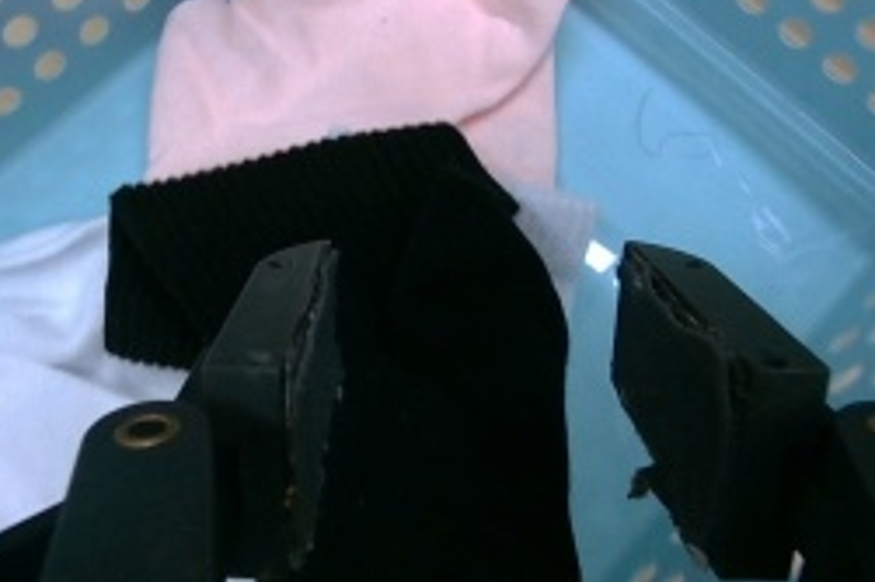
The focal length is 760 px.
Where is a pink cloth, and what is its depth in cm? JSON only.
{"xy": [381, 29], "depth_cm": 21.6}
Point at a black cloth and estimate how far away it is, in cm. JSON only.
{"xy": [451, 364], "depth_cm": 15.2}
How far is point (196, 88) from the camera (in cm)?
20.6
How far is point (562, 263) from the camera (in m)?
0.18
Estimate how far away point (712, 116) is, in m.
0.22
